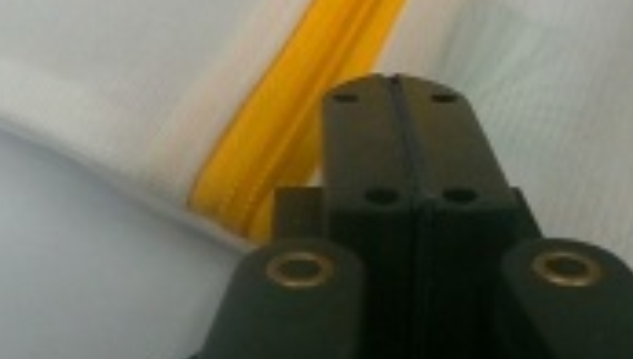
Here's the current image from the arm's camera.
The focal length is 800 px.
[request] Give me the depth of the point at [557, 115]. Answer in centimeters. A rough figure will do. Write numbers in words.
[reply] Eleven centimetres.
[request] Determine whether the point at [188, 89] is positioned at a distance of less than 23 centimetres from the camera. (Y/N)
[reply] Y.
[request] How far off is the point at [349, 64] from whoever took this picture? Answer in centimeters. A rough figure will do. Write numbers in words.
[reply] Eleven centimetres.
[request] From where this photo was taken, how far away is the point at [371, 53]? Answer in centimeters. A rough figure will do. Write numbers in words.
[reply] Eleven centimetres.
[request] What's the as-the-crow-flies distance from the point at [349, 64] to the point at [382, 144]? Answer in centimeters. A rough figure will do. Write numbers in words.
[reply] Two centimetres.
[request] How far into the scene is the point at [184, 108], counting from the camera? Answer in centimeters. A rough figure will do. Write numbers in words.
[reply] Ten centimetres.
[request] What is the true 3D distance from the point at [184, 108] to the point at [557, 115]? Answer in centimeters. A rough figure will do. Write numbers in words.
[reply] Five centimetres.
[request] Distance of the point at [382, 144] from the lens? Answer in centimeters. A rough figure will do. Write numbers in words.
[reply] Nine centimetres.
